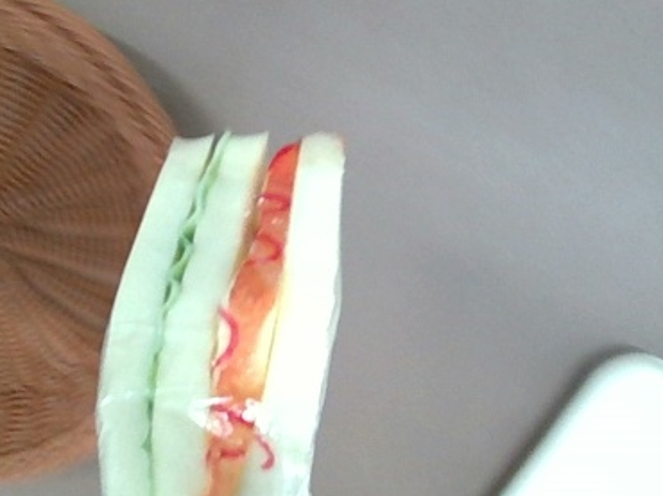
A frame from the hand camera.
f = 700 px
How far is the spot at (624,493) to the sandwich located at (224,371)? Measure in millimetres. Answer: approximately 422 millimetres
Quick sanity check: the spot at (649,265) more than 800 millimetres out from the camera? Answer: no
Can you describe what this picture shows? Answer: A layered sandwich in clear wrapping is seen close up over a grey surface, with a brown woven basket on the left and part of a white object at the lower right.
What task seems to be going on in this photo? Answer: Moving a sandwich, perhaps to or from a basket
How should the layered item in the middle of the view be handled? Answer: Grip it gently to avoid squashing it
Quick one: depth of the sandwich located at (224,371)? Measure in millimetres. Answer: approximately 128 millimetres
